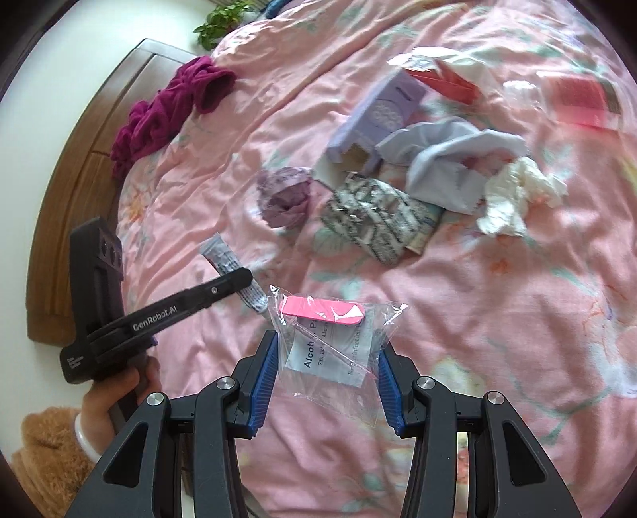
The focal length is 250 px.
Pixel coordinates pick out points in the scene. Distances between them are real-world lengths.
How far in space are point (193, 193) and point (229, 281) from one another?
38.7 centimetres

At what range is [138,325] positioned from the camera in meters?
0.116

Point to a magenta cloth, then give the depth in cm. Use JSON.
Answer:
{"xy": [167, 104], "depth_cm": 45.1}

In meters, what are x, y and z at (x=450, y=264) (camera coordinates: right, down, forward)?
(0.088, -0.006, 0.153)

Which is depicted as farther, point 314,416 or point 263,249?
point 263,249

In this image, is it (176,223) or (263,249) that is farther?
(176,223)

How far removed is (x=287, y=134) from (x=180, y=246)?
0.300 m

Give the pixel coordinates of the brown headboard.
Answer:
(71, 191)

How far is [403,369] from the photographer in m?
0.085

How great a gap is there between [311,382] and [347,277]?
0.105m

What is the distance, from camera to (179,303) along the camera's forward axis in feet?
0.465

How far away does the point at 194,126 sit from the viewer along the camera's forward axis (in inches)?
18.03

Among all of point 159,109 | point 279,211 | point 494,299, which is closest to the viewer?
point 494,299

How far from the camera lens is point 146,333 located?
0.390ft

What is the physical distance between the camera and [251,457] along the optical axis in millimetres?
227

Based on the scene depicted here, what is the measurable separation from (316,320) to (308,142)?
0.241 meters

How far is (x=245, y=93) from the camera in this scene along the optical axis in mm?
422

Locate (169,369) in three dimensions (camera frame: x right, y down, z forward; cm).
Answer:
(-25.6, 15.9, 32.8)

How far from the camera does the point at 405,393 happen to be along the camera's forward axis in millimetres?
70
